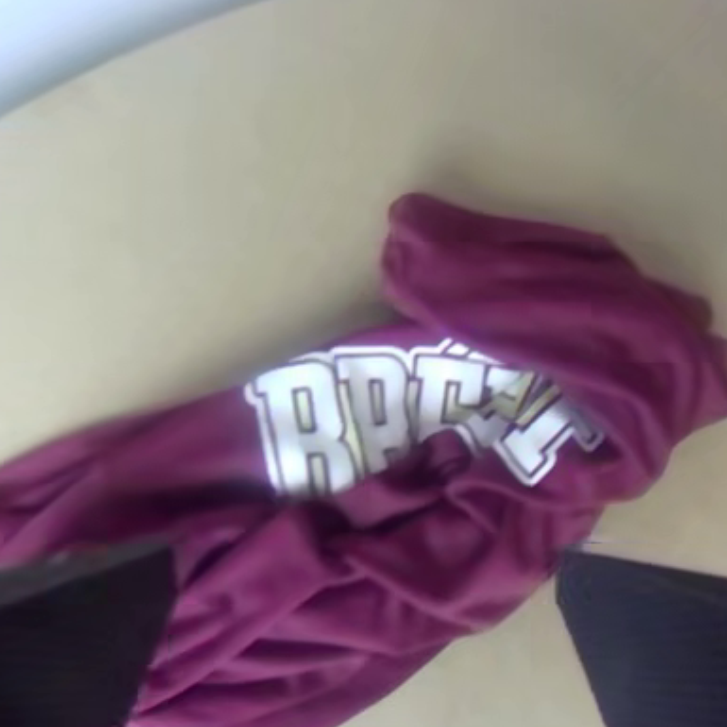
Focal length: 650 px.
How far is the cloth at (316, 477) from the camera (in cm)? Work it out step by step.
Physical size ≈ 15.8 cm
Endpoints: (253, 380), (433, 655)
Apparent size = √((433 − 253)² + (655 − 380)²) = 329 px
Distance from the camera = focal length × physical size / apparent size = 650 × 15.8 / 329 = 31.2 cm
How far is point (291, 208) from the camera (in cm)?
37.9
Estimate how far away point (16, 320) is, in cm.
34.1
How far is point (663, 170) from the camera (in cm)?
42.3
